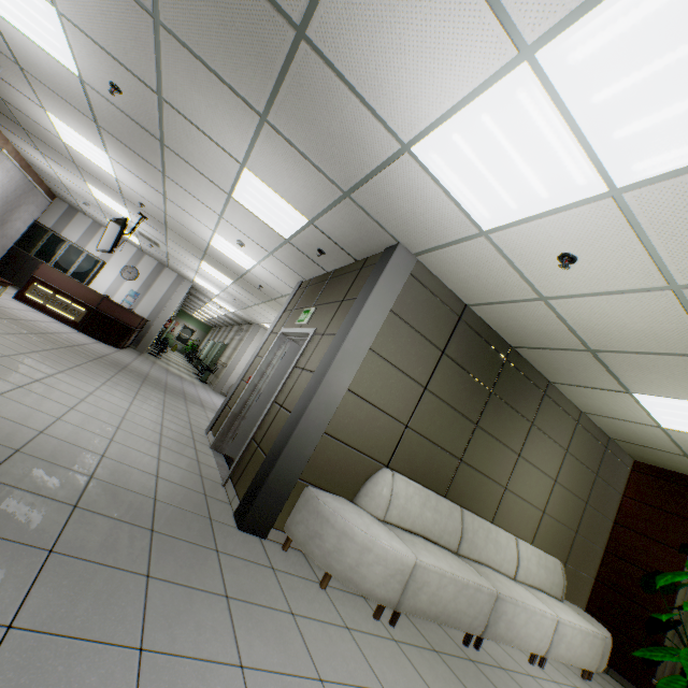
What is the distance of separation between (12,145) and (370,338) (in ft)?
35.9

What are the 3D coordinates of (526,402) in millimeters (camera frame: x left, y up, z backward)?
(-2593, -834, -4895)

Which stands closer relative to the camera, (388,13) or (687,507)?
(388,13)

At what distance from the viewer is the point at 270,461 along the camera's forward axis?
3.36 m

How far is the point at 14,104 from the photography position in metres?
5.98

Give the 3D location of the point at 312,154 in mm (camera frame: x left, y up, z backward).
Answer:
(298, 1781, -3229)

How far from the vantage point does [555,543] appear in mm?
5312

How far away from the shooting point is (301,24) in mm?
2189

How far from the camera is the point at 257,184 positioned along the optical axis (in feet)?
13.9

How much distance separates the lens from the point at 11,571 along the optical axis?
1.52m

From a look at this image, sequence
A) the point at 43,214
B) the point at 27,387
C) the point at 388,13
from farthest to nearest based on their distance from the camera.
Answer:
the point at 43,214
the point at 27,387
the point at 388,13

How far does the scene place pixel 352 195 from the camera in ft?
11.4

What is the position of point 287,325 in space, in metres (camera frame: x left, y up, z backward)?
(0.95, 0.32, -5.79)

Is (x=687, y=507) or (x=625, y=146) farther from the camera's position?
(x=687, y=507)

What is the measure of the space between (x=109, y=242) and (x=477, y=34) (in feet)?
28.0

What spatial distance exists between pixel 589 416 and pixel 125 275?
1454cm

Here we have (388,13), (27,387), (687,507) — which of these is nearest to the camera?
(388,13)

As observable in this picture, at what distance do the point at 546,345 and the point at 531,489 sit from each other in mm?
2269

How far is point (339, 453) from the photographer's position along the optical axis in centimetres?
358

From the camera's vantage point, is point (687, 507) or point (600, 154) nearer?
point (600, 154)

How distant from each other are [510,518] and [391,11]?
220 inches

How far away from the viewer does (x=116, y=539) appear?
6.88ft

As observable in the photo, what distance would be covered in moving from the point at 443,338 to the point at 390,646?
2959mm
